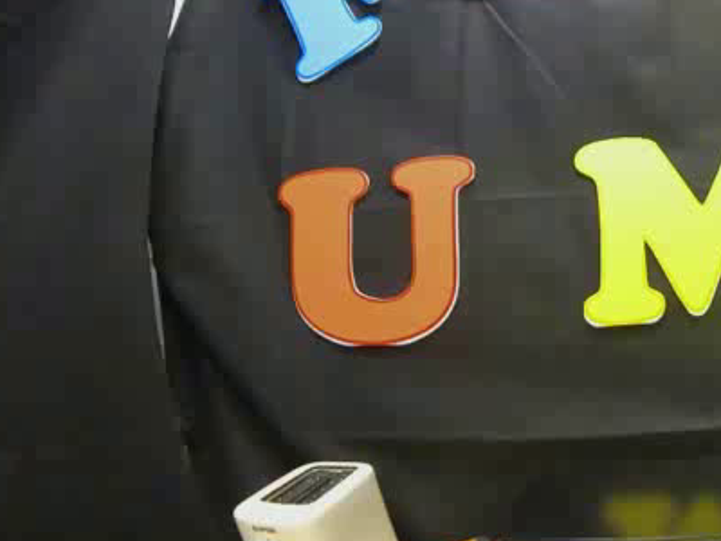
What's the depth of the white toaster at (319, 531) in this frame (centimetres)? A rough figure will do. Tell me briefly.
Answer:
59 centimeters, roughly.
What's the depth of pixel (177, 529) in this frame (centimetres)? A rough figure will do. Tell me briefly.
Answer:
86 centimeters, roughly.
What's the depth of pixel (705, 466) in this frame (centimetres)? A rough figure will do. Tell me briefly.
Answer:
45 centimeters, roughly.
What's the depth of pixel (325, 265) in this frame (centimetres)? A rough figure will do. Tell me briefly.
Answer:
86 centimeters, roughly.
What's the depth of pixel (264, 467) in this frame (centimetres)? A rough figure will do. Tell me briefly.
Answer:
90 centimeters, roughly.
